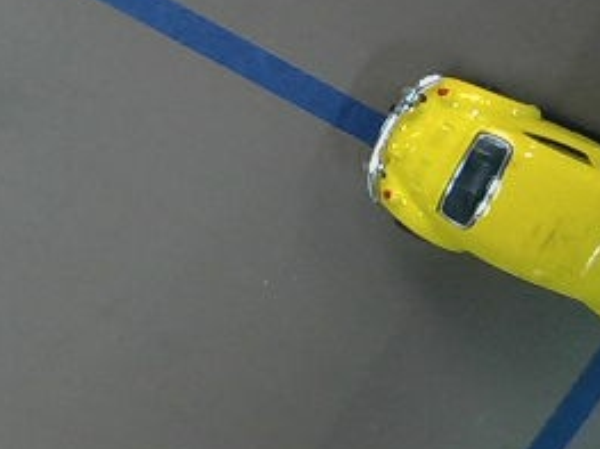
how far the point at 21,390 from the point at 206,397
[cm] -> approximately 6 centimeters
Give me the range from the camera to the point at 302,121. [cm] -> approximately 32 centimeters
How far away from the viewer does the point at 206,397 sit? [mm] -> approximately 343 millimeters
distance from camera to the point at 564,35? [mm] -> approximately 315 millimeters
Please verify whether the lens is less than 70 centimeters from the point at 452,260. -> yes
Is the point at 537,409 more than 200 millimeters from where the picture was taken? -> yes
